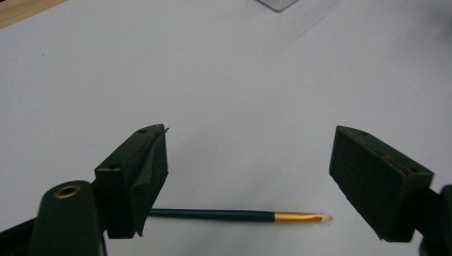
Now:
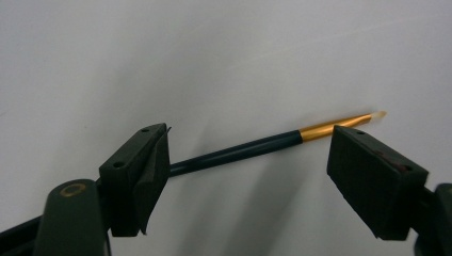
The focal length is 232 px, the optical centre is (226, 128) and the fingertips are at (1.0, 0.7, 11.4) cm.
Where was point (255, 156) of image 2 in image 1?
[235, 221]
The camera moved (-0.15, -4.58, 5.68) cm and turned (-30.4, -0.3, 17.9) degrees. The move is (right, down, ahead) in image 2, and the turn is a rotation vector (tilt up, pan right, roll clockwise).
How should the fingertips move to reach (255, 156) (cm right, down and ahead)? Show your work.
In image 1: (235, 221)
Lens distortion: small
Without the rotation = (235, 221) rotated by (30.4, 0.3, -17.9) degrees = (243, 88)
Disparity in y = 88 - 156 = -68 px
Pixels from centre = 88 - 128 = -40 px
Depth = (focal length × move down - pixels from centre × move ahead) / disparity = (232 × (-4.58) - (-40) × 5.68) / (-68) = (-1062.56 - (-227.2)) / (-68) = -835.36 / (-68) = 12.3 cm
Right of the camera = (x - centre x) × depth / focal length = (255 - 226) × 12.3 / 232 = 1.5 cm
Down from the camera = (y - centre y) × depth / focal length = (156 - 128) × 12.3 / 232 = 1.5 cm
From the fingertips = (right, down, depth) - fingertips = (1.5, 1.5, 12.3) - (1.0, 0.7, 11.4) = (0.5, 0.8, 0.9) cm
Would the fingertips close on that exact spot? maybe
